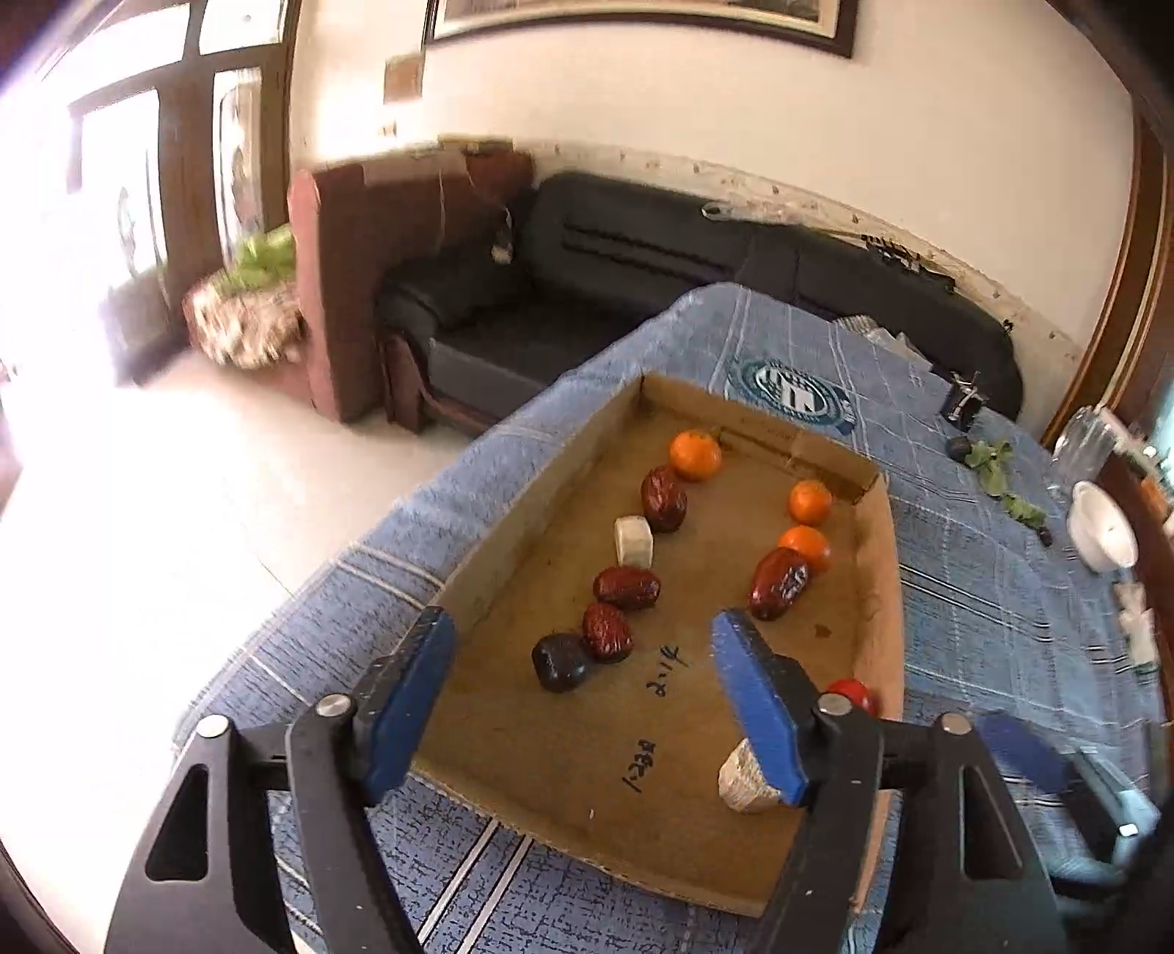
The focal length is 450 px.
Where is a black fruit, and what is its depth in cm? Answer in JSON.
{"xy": [562, 663], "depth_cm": 17.6}
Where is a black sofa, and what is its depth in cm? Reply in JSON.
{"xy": [588, 294], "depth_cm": 141.3}
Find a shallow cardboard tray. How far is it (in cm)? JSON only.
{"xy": [529, 749], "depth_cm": 16.2}
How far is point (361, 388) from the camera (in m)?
1.41
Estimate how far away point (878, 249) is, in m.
1.07
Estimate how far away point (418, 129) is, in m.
1.60
